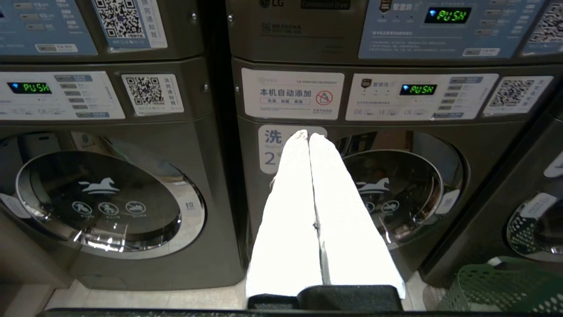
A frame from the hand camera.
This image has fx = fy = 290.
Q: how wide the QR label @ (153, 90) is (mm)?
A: 99 mm
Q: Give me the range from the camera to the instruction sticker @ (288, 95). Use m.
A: 0.577 m
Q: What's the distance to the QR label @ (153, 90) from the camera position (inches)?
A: 22.4 in
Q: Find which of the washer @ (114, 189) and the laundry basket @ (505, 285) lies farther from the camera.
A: the laundry basket
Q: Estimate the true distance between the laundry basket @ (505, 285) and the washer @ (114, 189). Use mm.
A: 1357 mm
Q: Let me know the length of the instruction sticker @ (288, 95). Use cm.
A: 19.5 cm
